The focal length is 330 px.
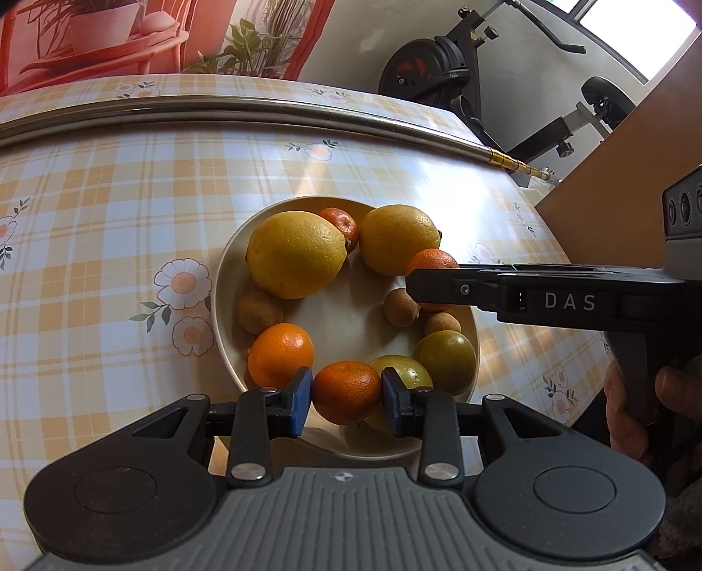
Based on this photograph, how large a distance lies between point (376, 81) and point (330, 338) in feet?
5.197

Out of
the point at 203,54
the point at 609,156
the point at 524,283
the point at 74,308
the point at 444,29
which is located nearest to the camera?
the point at 524,283

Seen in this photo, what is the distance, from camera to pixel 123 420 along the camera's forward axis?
0.470 ft

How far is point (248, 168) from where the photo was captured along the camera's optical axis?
0.274 m

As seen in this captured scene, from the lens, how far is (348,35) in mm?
1090

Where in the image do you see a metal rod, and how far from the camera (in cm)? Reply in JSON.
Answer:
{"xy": [263, 110], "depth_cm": 29.6}

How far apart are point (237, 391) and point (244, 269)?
0.076m

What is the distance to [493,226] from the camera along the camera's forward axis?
0.395m

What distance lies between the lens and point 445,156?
0.442 metres

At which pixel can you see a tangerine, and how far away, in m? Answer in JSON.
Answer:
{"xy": [347, 391], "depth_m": 0.129}

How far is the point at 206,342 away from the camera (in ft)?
0.613

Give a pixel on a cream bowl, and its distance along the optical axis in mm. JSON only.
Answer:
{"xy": [228, 264], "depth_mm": 192}

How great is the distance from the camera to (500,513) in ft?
0.147

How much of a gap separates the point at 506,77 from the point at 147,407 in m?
1.522

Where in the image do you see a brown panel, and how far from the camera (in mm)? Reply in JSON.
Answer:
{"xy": [614, 198], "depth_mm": 401}

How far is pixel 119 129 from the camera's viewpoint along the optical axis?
23.5 centimetres

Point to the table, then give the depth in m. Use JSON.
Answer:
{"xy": [88, 220], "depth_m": 0.186}

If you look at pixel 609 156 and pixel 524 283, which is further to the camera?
pixel 609 156

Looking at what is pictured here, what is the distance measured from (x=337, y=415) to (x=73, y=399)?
0.502 feet

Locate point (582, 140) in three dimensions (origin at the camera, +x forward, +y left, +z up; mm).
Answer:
(788, -792, 526)

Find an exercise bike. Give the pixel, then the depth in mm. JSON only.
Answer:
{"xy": [439, 62], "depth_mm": 972}

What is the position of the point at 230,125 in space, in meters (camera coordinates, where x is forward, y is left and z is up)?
(0.296, 0.120, 0.182)

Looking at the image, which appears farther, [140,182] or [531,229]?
[531,229]
